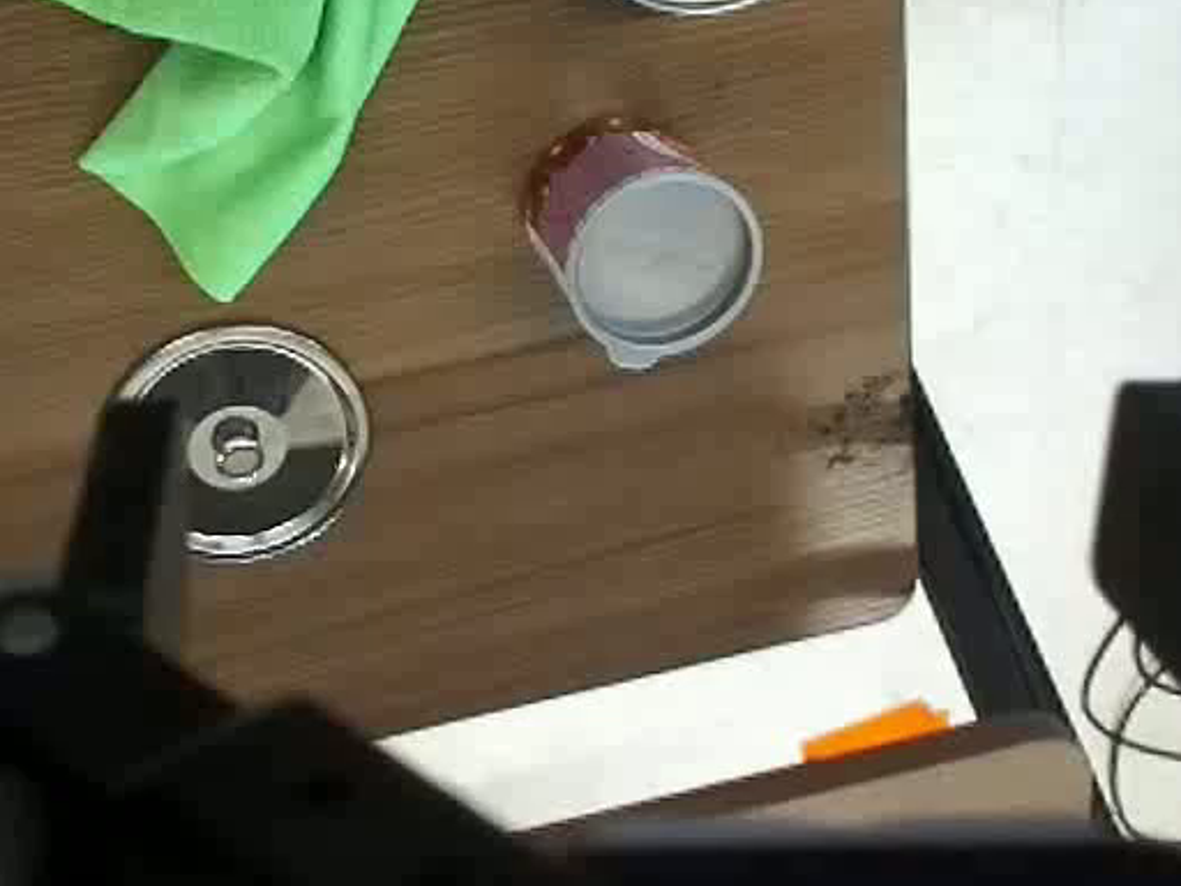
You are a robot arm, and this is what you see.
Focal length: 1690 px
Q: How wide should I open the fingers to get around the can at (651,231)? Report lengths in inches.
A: around 2.5 in
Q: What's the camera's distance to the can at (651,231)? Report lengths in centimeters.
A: around 55.4 cm
